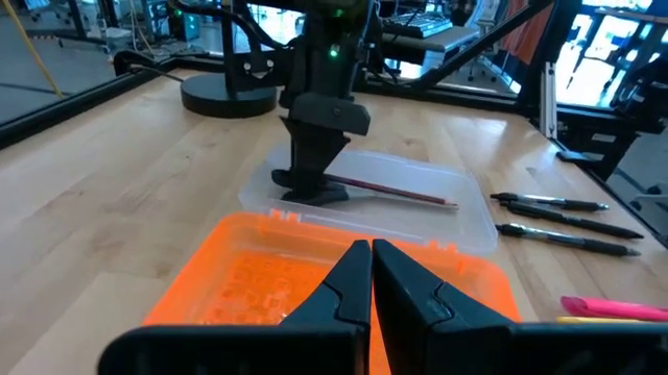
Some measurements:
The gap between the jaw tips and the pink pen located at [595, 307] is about 24.6 centimetres.
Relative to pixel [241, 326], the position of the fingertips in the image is higher.
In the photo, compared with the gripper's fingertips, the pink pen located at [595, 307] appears lower.
